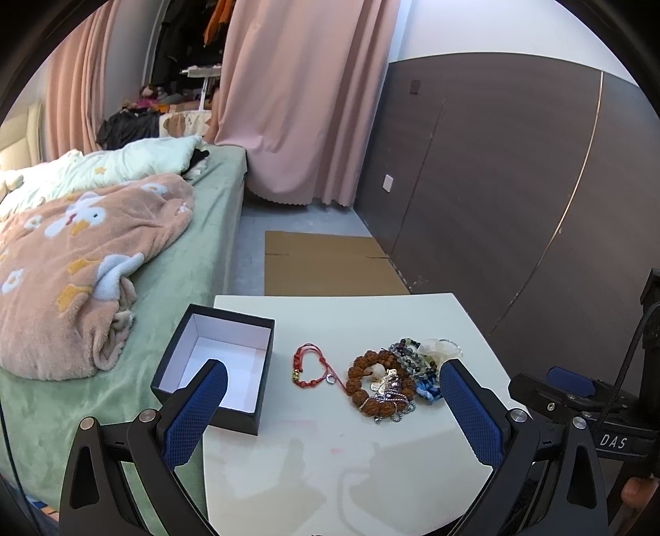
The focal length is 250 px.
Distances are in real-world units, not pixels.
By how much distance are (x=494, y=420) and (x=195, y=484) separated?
0.26 meters

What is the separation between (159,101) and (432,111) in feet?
6.72

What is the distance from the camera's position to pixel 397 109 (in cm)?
119.9

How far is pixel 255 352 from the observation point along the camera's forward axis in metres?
0.30

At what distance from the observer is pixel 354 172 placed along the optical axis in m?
1.61

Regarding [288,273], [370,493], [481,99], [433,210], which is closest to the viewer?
[370,493]

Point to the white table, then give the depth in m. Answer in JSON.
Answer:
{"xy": [338, 462], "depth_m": 0.216}

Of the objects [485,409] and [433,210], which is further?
[433,210]

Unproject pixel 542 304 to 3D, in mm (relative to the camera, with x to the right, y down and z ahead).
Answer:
(600, 52, 542)

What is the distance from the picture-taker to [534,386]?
11.1 centimetres

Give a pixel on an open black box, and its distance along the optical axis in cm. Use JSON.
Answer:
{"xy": [237, 350], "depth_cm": 29.4}

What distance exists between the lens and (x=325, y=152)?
1.46 meters

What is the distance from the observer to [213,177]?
0.78 m

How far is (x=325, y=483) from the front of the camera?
0.643 ft

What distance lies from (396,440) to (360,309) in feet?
0.70

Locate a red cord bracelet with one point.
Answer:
[309, 367]

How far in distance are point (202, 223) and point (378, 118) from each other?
1472mm

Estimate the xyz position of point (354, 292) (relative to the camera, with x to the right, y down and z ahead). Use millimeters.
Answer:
(98, 24, 1141)

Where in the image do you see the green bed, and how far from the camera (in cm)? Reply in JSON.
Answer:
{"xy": [198, 247], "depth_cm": 45.6}

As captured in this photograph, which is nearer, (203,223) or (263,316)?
(263,316)

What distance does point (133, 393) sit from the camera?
20.5cm
